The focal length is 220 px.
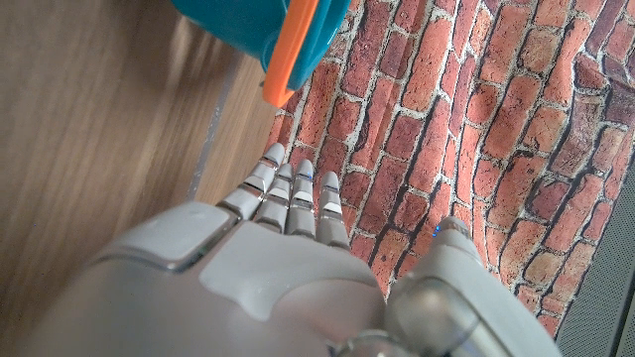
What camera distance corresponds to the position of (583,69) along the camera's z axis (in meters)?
0.50

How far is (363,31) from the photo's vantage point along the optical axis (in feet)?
1.58

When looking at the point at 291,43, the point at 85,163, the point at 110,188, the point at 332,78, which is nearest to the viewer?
the point at 291,43

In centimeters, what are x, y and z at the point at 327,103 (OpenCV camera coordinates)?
(1.5, -17.5, 50.5)

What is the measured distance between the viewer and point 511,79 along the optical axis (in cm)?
52.2

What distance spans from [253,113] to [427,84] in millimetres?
368

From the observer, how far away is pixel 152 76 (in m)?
0.14

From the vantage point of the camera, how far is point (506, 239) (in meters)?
0.57

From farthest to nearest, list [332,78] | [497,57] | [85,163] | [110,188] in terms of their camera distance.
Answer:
[497,57], [332,78], [110,188], [85,163]

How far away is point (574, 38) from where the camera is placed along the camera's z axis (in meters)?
0.49

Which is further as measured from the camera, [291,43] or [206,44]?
[206,44]

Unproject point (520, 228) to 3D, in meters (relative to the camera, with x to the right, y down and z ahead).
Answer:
(0.500, 0.098, 0.554)

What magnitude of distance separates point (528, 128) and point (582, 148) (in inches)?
4.32

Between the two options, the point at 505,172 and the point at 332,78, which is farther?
the point at 505,172

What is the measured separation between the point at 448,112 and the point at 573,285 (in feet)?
1.74

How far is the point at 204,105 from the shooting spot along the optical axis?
210 millimetres

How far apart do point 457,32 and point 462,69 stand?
0.08 m

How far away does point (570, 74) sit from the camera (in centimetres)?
49.9

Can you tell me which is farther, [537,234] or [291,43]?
[537,234]

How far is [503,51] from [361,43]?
35.2 cm

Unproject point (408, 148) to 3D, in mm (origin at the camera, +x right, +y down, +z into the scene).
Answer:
(191, -77, 485)

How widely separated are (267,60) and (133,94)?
0.09 meters

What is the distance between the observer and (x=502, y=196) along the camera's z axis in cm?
55.5
